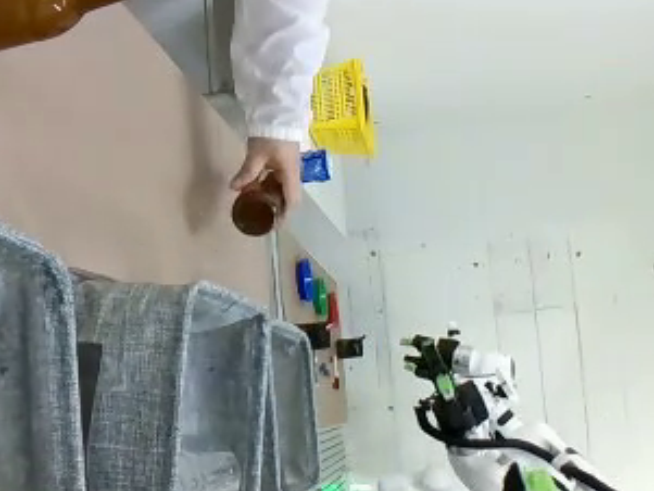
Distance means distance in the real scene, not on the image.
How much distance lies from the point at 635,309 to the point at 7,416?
3.496 meters

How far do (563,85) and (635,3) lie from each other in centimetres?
77.2

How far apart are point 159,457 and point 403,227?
3.366 metres

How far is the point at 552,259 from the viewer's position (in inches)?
142.49

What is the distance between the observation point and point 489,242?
12.126ft

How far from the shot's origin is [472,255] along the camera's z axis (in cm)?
371.1

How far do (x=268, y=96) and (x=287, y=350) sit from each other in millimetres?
367

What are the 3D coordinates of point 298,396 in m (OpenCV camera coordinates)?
(-0.039, 0.214, 1.108)

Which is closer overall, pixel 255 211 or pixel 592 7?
pixel 255 211

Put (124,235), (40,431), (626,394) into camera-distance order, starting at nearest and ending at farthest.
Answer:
(40,431) < (124,235) < (626,394)

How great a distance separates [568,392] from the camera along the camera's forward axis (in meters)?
3.546

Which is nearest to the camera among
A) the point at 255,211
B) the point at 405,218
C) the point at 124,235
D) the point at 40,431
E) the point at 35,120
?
the point at 40,431

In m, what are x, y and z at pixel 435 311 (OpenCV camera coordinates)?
(0.520, 0.311, 3.725)

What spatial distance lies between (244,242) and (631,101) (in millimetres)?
2941

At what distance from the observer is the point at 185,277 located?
872mm

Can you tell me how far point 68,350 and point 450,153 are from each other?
3474 millimetres

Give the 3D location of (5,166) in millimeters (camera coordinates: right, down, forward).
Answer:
(-218, -57, 507)

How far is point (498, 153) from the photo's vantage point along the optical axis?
3.722 metres

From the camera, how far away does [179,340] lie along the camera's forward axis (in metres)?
0.483

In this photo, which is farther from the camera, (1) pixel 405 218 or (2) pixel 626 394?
(1) pixel 405 218

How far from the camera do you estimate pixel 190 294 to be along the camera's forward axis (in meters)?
0.495

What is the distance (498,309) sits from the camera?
144.11 inches

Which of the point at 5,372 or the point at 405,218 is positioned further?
the point at 405,218
